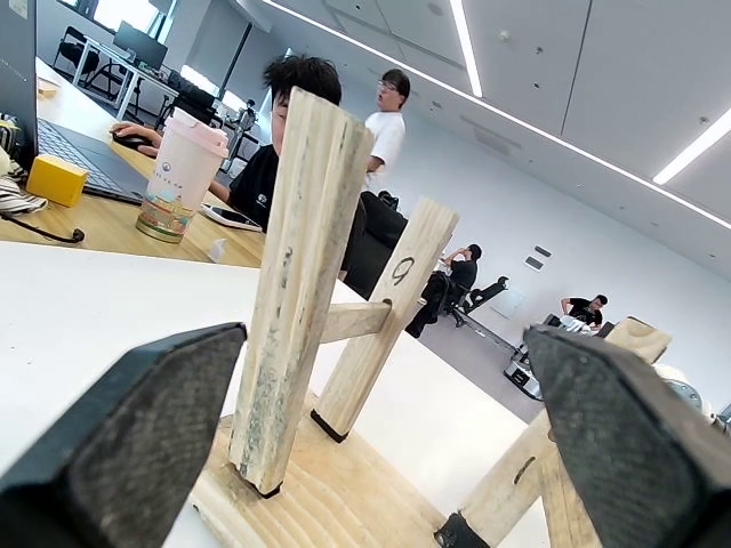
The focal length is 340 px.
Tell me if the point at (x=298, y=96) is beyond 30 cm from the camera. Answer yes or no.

No

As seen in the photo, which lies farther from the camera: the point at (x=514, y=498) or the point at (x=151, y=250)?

point at (x=151, y=250)

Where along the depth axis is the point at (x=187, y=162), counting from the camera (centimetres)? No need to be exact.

50

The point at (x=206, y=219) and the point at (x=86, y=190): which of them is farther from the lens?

point at (x=206, y=219)

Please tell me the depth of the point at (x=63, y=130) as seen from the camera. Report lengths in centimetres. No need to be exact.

64

